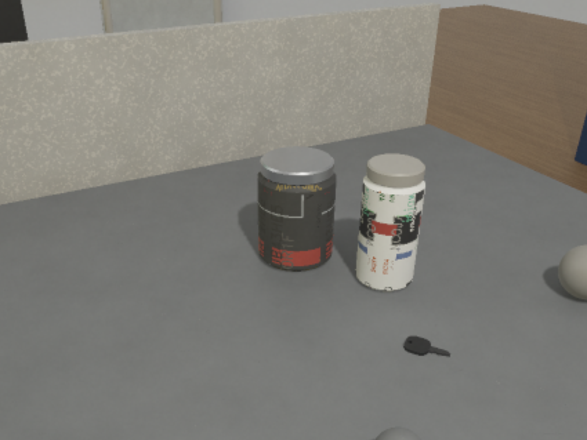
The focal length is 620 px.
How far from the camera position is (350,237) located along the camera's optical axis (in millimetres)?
766

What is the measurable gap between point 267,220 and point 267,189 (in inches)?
1.43

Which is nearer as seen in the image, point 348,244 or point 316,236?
point 316,236

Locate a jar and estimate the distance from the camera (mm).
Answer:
(390, 221), 617 mm

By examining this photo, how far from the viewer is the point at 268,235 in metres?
0.679

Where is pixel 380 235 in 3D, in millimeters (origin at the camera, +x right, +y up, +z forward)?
(87, -15, 627)

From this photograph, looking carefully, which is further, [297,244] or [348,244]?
[348,244]

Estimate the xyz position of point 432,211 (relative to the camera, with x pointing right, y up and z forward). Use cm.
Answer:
(18.5, 1.1, 83.4)

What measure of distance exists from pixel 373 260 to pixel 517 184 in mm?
378

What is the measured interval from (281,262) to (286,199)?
0.259ft

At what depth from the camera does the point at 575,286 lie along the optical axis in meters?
0.636

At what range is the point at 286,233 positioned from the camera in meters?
0.666

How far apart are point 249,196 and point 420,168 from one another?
31.7 centimetres

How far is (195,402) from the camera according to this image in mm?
508

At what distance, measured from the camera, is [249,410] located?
1.646 ft

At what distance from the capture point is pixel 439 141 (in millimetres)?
1073

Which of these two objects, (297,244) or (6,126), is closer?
(297,244)

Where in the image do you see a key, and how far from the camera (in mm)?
(421,346), 576 mm

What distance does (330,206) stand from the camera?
0.673 metres
